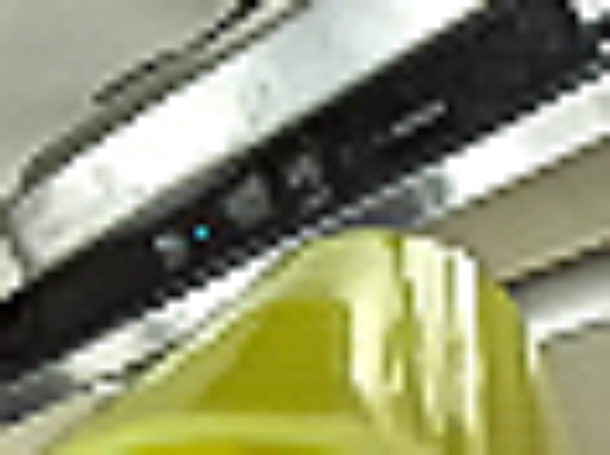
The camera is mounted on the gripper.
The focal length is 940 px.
farther target (pixel column 263, row 367, pixel column 98, row 25): pixel column 98, row 25
deeper of pixel column 387, row 439 and pixel column 201, row 356: pixel column 201, row 356
distance from camera to pixel column 305, row 398: 0.095m
